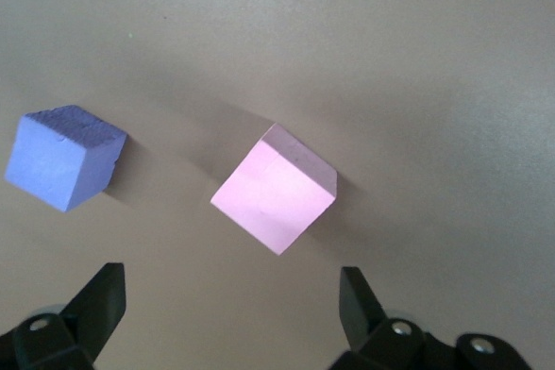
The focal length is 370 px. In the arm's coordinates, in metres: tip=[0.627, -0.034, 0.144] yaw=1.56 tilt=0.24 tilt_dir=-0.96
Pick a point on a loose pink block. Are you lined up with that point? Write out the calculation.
Loose pink block: pixel (277, 191)
Where the gripper would land: (266, 208)
Gap right in the picture ~ 0.008 m
Gap up in the picture ~ 0.013 m
Picture right, in the arm's axes = (cos(yaw), sin(yaw)) = (cos(1.56), sin(1.56)) = (0.011, 1.000)
Picture up, in the arm's axes = (-sin(yaw), cos(yaw)) = (-1.000, 0.011)
Move = gap right * picture right + gap up * picture up = 0.008 * (0.011, 1.000) + 0.013 * (-1.000, 0.011) = (-0.013, 0.008) m
Target = tip + move = (0.627, -0.034) + (-0.013, 0.008) = (0.614, -0.026) m
Length of the move = sqrt((-0.013)**2 + 0.008**2) = 0.015 m
Lined up (within 0.02 m)? 0.015 < 0.02, so yes
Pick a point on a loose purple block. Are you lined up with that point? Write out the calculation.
Loose purple block: pixel (63, 159)
Where the gripper would land: (266, 208)
Gap right in the picture ~ -0.155 m
Gap up in the picture ~ 0.029 m
Picture right, in the arm's axes = (cos(yaw), sin(yaw)) = (cos(1.56), sin(1.56)) = (0.011, 1.000)
Picture up, in the arm's axes = (-sin(yaw), cos(yaw)) = (-1.000, 0.011)
Move = gap right * picture right + gap up * picture up = -0.155 * (0.011, 1.000) + 0.029 * (-1.000, 0.011) = (-0.031, -0.155) m
Target = tip + move = (0.627, -0.034) + (-0.031, -0.155) = (0.596, -0.189) m
Length of the move = sqrt((-0.031)**2 + (-0.155)**2) = 0.158 m
Lined up (within 0.02 m)? 0.158 >= 0.02, so no
